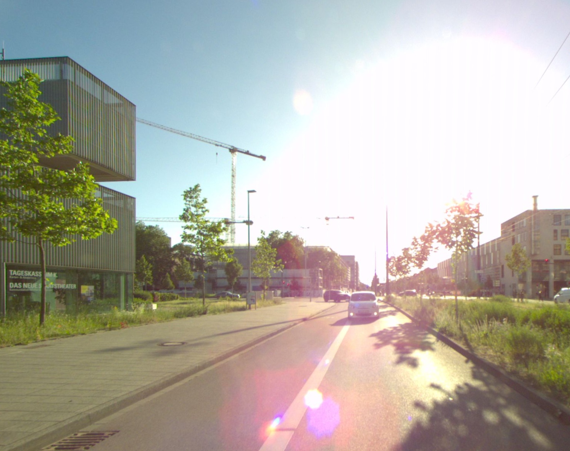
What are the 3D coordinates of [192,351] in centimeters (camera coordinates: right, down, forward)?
(-233, 332, 949)

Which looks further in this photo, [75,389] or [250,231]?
[250,231]

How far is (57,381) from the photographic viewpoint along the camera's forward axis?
270 inches

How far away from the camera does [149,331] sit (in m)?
13.8

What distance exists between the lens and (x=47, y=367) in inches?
316

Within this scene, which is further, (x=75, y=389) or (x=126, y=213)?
(x=126, y=213)

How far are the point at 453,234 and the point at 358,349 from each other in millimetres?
7441

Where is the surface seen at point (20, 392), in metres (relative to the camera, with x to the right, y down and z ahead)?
(-4.06, 2.69, 6.22)

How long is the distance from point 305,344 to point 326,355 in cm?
222

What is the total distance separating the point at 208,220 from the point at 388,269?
2649 centimetres

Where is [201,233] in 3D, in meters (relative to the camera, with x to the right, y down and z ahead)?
(-4.67, 0.64, 22.95)

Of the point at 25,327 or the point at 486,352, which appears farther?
the point at 25,327

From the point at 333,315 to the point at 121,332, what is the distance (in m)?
12.0

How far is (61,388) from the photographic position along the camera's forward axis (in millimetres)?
6435

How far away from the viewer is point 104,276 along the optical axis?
2281 centimetres

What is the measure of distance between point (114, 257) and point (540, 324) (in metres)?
23.0

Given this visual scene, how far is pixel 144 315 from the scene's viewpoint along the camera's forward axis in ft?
55.0

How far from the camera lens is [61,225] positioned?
13.5 m

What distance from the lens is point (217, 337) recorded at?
1203 cm

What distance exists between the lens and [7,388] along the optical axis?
6.53 metres

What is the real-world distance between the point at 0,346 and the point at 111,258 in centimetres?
1351

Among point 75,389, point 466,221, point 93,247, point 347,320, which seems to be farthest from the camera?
point 93,247

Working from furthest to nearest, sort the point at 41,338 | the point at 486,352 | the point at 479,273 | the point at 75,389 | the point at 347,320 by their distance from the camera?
1. the point at 479,273
2. the point at 347,320
3. the point at 41,338
4. the point at 486,352
5. the point at 75,389
